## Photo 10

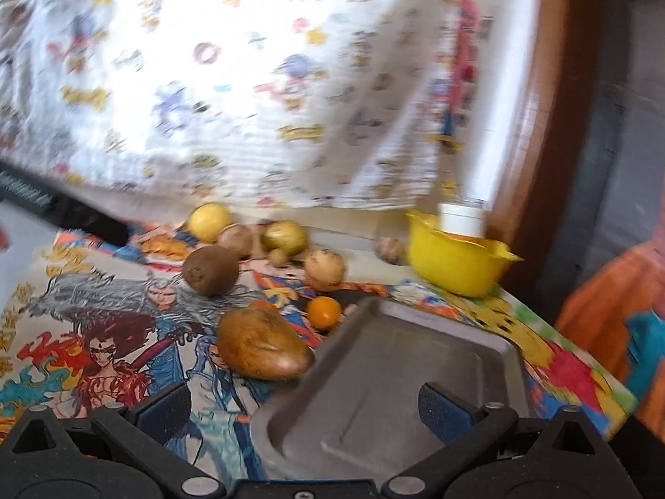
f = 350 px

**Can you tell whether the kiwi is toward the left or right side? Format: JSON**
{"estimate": "left"}

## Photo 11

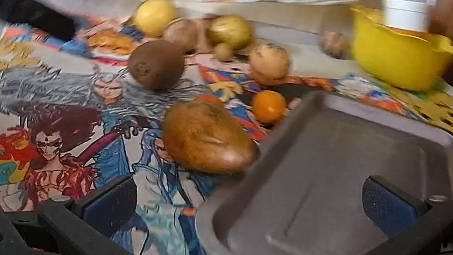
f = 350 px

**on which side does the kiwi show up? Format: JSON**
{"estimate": "left"}

